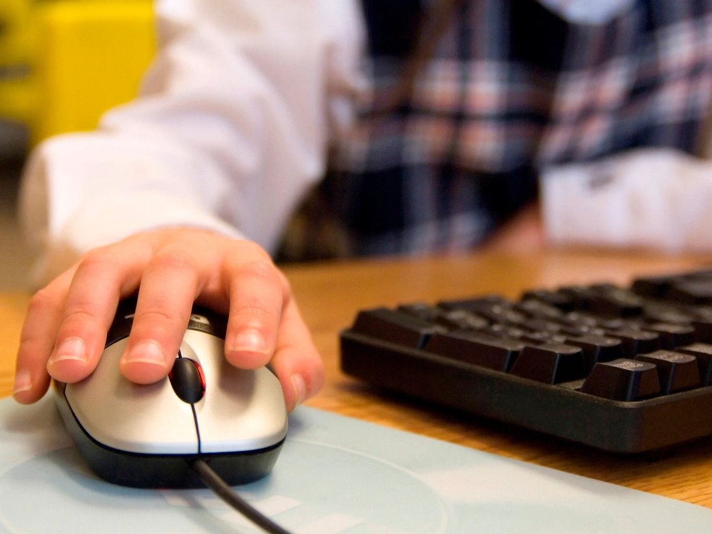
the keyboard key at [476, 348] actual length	3 centimetres
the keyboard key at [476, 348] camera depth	37 centimetres
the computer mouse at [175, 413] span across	6 centimetres
